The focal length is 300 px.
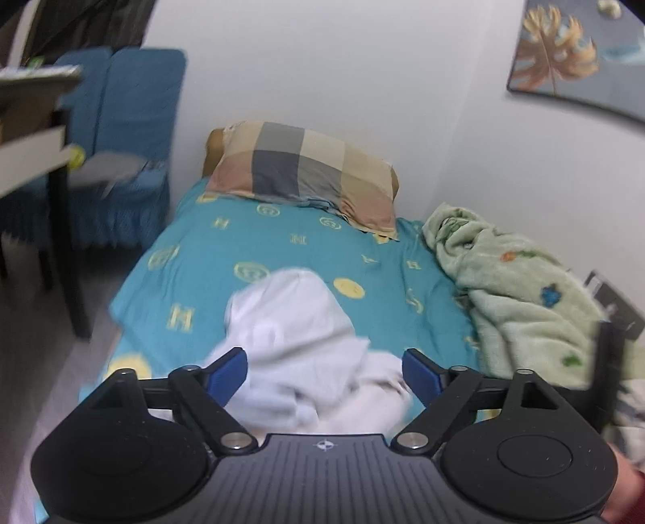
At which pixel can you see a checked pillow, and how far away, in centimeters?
[306, 173], 104.8 centimeters

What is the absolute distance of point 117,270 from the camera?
3.500ft

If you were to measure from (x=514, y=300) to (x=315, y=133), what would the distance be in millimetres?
964

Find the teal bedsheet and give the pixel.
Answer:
(202, 262)

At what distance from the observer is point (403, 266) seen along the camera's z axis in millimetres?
873

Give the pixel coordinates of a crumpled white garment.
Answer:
(298, 323)

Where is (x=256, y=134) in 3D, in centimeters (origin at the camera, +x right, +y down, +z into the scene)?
(-26.3, -55.3, 102.3)

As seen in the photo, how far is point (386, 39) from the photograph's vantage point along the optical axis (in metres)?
1.029

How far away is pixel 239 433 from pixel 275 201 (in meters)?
0.981

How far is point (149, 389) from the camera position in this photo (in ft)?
0.268

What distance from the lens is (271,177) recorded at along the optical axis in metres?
0.990

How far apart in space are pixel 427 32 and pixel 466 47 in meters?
0.237

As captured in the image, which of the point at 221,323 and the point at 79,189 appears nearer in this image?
the point at 221,323

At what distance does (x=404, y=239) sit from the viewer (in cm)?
108.3

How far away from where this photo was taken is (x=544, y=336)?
1.427 ft

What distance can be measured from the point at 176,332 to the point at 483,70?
1.672 meters

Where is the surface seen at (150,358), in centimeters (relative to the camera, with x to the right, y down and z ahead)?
(-23.9, 10.5, 35.0)

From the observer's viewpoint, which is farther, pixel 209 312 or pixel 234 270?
pixel 234 270

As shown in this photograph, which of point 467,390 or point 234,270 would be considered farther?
point 234,270

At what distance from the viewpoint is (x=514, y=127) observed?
962 millimetres
